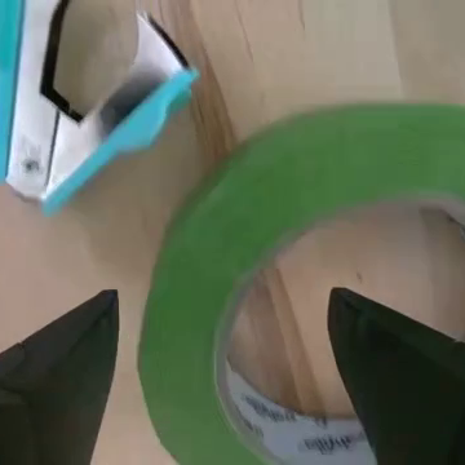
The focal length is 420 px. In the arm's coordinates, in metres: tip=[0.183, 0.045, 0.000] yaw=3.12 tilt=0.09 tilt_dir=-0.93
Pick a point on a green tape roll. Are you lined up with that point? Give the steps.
Green tape roll: pixel (341, 159)
Where the gripper would land: (228, 306)
Offset right in the picture ~ 0.023 m
Offset up in the picture ~ 0.040 m
Picture right, in the arm's axes = (cos(yaw), sin(yaw)) = (cos(3.12), sin(3.12)) = (-1.000, 0.022)
Picture up, in the arm's axes = (-sin(yaw), cos(yaw)) = (-0.022, -1.000)
Move = offset right * picture right + offset up * picture up = 0.023 * (-1.000, 0.022) + 0.040 * (-0.022, -1.000) = (-0.024, -0.039) m
Target = tip + move = (0.183, 0.045) + (-0.024, -0.039) = (0.159, 0.006) m
Length of the move = sqrt((-0.024)**2 + (-0.039)**2) = 0.046 m
Lined up (within 0.02 m)? 0.046 >= 0.02, so no
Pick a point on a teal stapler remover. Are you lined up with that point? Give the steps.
Teal stapler remover: pixel (57, 144)
Where the gripper would land: (228, 306)
Offset right in the picture ~ -0.042 m
Offset up in the picture ~ 0.041 m
Picture right, in the arm's axes = (cos(yaw), sin(yaw)) = (cos(3.12), sin(3.12)) = (-1.000, 0.022)
Picture up, in the arm's axes = (-sin(yaw), cos(yaw)) = (-0.022, -1.000)
Move = offset right * picture right + offset up * picture up = -0.042 * (-1.000, 0.022) + 0.041 * (-0.022, -1.000) = (0.041, -0.042) m
Target = tip + move = (0.183, 0.045) + (0.041, -0.042) = (0.224, 0.003) m
Length of the move = sqrt(0.041**2 + (-0.042)**2) = 0.059 m
Lined up (within 0.02 m)? 0.059 >= 0.02, so no
